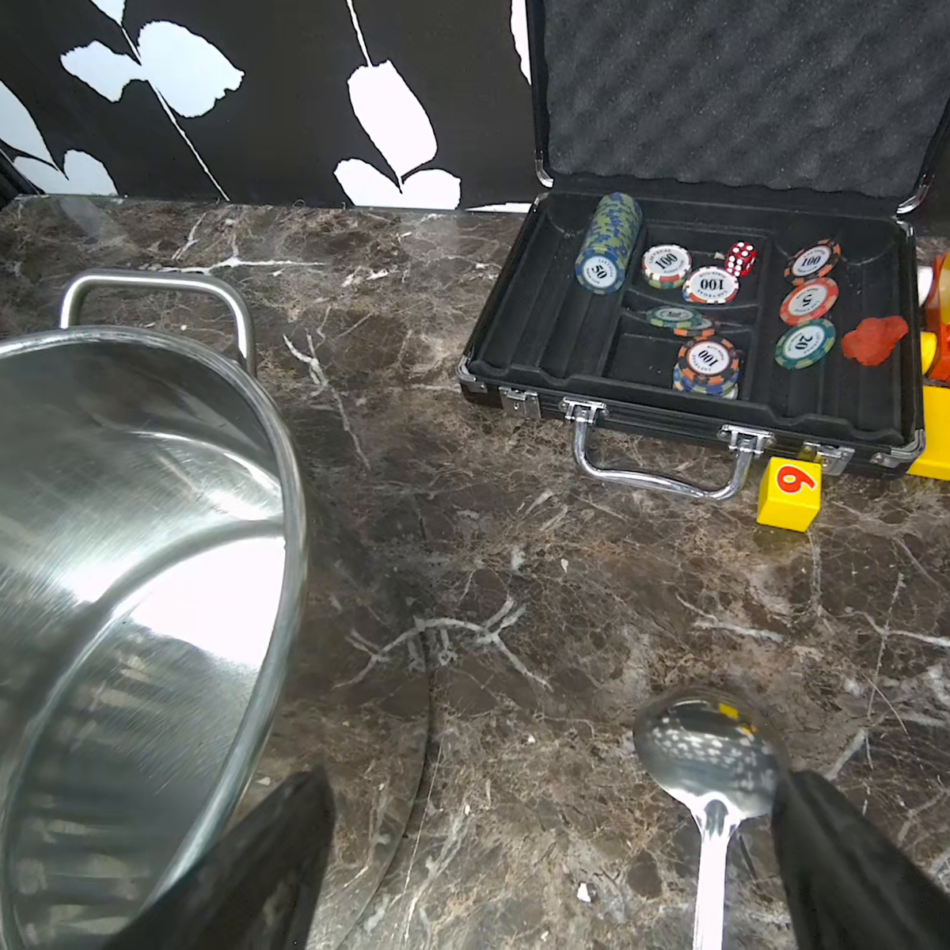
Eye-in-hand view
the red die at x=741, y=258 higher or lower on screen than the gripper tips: Higher
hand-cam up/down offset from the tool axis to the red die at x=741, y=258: Up by 5.4 centimetres
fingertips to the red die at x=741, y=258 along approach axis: 36.3 centimetres
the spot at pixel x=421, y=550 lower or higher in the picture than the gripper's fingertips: Higher
